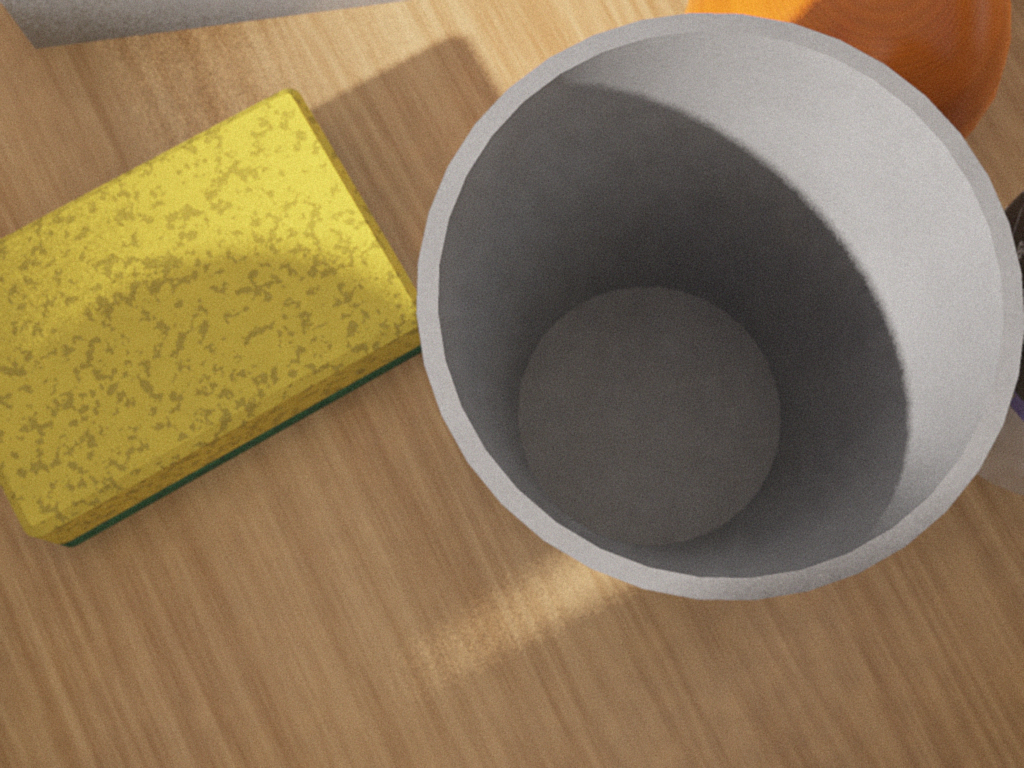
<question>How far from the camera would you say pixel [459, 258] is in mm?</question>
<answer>211 mm</answer>
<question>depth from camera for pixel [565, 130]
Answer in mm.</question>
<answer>221 mm</answer>
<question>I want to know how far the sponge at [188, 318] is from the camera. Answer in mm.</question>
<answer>271 mm</answer>
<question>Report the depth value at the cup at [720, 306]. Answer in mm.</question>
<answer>293 mm</answer>
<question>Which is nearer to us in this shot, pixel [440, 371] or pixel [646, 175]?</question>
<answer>pixel [440, 371]</answer>
